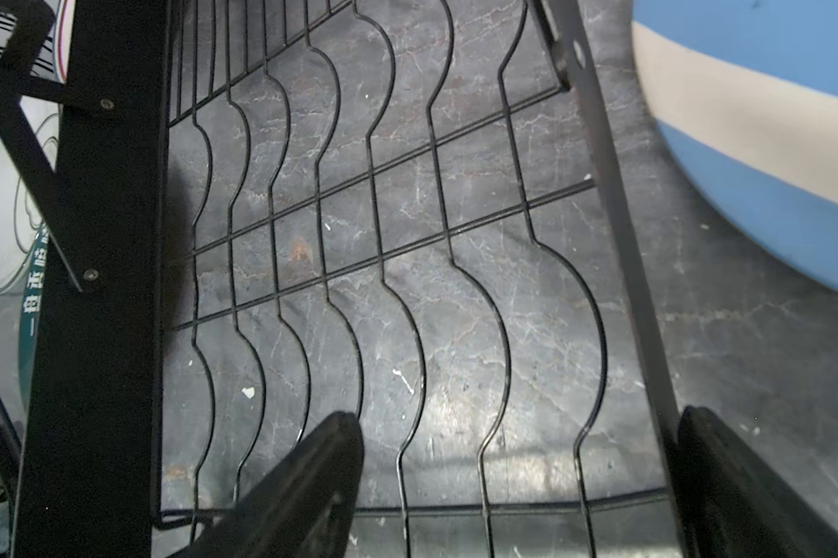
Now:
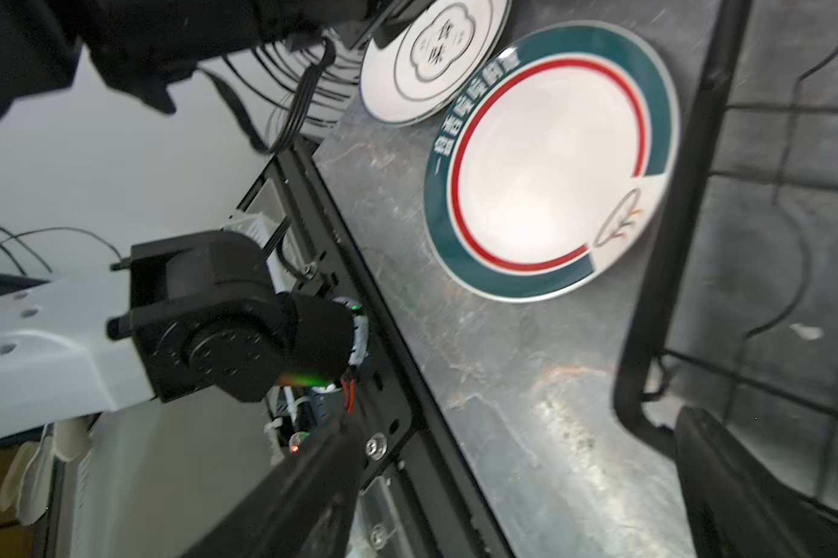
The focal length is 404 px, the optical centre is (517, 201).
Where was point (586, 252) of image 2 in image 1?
hidden
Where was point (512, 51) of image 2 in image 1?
hidden
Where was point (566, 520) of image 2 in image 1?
out of view
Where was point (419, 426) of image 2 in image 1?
out of view
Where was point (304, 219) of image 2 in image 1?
out of view
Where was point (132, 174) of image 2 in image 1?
out of view
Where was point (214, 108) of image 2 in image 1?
out of view
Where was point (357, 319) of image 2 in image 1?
out of view
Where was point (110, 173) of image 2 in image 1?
out of view
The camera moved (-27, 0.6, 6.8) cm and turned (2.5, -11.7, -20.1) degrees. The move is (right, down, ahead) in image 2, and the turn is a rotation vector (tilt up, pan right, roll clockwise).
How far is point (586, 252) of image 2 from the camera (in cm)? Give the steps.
Match in image 1: hidden, so can't triangulate
Estimated depth ≈ 25.1 cm
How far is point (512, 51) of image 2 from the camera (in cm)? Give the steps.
Match in image 1: hidden, so can't triangulate
Estimated depth ≈ 34.0 cm
